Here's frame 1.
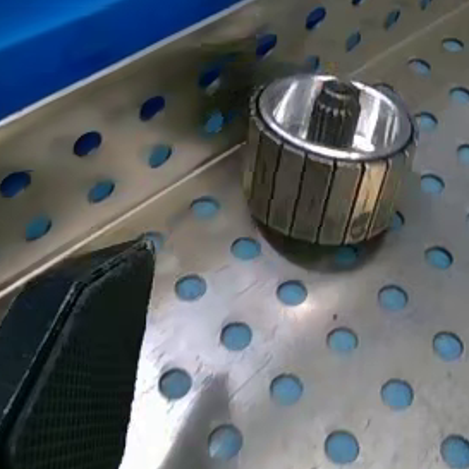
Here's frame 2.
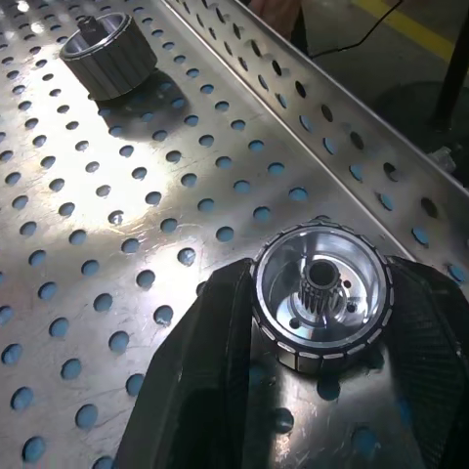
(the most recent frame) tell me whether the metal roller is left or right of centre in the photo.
Left
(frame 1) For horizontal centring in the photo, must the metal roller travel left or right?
Left
